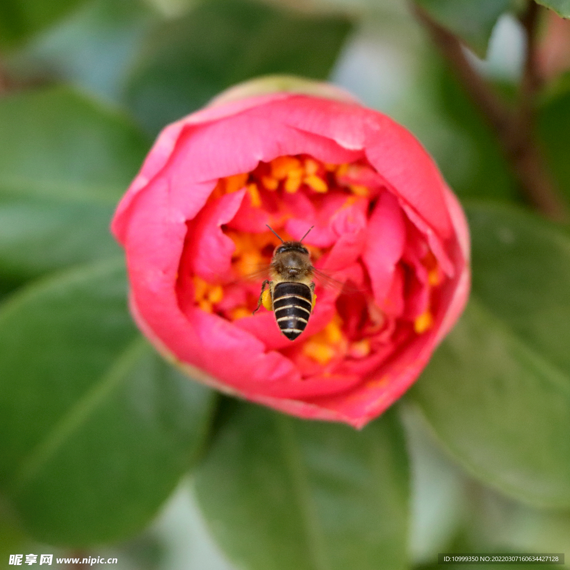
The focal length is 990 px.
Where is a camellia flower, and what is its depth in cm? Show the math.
Position in the image: (346, 241)
Opposite edges: (146, 159), (440, 338)
Size in the image = sqrt((440 - 146)^2 + (338 - 159)^2) = 344 px
Real size: about 4.4 cm
Distance from the camera = focal length * real size / size in the image = 990 * 4.4 / 344 = 12.7 cm
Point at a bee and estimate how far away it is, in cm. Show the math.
Position in the image: (290, 287)
Opposite edges: (289, 338), (291, 241)
Size in the image = sqrt((291 - 289)^2 + (338 - 241)^2) = 97 px
Real size: about 1.3 cm
Distance from the camera = focal length * real size / size in the image = 990 * 1.3 / 97 = 13.3 cm
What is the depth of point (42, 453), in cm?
14.6
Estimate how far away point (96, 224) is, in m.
0.157
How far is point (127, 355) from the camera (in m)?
0.152
